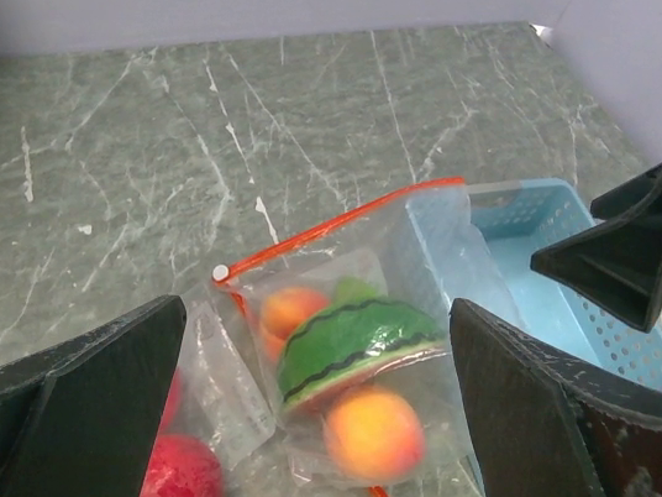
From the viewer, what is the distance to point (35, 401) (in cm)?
7.8

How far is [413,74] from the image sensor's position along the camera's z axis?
2.363 ft

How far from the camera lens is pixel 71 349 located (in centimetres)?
9.9

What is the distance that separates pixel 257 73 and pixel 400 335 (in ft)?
1.455

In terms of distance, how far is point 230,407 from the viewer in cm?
41.9

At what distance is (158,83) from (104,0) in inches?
4.21

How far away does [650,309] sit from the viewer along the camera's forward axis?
25.8cm

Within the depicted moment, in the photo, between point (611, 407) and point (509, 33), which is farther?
point (509, 33)

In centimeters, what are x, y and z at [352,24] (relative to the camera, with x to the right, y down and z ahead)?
(3.3, -34.4, 73.9)

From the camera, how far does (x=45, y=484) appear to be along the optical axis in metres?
0.081

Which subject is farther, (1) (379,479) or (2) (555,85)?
(2) (555,85)

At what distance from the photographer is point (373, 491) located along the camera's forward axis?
0.403 m

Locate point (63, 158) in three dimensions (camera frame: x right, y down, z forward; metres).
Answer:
(-0.287, -0.096, 0.518)

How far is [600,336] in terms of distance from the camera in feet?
1.676

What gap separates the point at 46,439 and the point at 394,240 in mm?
426

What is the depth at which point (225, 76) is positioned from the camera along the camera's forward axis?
0.637 meters

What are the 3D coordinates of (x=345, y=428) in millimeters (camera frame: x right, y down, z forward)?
(11, 135, 362)

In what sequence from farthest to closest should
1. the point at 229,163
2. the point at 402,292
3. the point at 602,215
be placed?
the point at 229,163 > the point at 402,292 > the point at 602,215

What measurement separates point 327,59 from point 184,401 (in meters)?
0.508

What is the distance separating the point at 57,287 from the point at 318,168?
305mm

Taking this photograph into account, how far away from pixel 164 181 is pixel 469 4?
1.930 ft

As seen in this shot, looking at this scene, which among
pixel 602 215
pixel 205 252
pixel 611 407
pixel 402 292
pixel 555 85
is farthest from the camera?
pixel 555 85

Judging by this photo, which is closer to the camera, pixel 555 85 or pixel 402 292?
pixel 402 292
